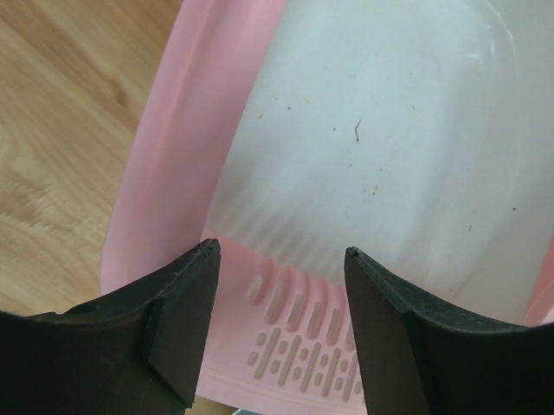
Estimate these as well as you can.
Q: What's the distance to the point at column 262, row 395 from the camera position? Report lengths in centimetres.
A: Estimated at 16.9 cm.
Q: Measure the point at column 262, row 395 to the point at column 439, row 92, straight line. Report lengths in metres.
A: Just about 0.277 m.
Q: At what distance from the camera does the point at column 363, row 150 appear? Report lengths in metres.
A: Looks like 0.275 m.
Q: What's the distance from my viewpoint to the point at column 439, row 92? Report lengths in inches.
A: Approximately 11.6 in.
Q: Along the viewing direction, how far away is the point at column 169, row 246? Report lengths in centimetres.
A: Looks like 13.0 cm.
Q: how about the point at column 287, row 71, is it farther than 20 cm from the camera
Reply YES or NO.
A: YES.
